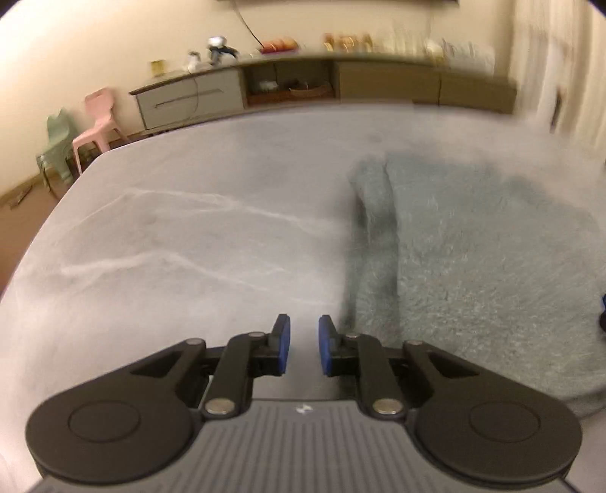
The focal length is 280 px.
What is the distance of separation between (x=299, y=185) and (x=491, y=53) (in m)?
2.05

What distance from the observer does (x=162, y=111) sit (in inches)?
49.84

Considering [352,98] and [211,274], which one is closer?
[211,274]

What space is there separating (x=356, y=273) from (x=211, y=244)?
0.410 ft

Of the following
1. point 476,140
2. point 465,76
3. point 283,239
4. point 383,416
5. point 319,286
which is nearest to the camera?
point 383,416

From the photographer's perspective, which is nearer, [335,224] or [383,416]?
[383,416]

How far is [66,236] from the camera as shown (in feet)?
0.84

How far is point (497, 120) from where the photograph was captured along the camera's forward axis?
458 mm

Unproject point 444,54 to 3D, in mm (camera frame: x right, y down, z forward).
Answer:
(869, -1274, 1258)

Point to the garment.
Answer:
(474, 266)

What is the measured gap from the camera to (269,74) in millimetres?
1392

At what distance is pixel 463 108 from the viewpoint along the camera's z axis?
4.241 feet

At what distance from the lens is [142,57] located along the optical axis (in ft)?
4.02

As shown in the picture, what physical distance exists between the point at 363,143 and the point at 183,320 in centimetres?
31.0

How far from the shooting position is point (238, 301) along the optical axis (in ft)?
0.64

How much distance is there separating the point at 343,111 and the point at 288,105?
3.393ft

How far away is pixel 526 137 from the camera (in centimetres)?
40.5

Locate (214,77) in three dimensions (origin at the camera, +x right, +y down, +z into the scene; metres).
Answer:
(-0.472, -0.923, 1.170)
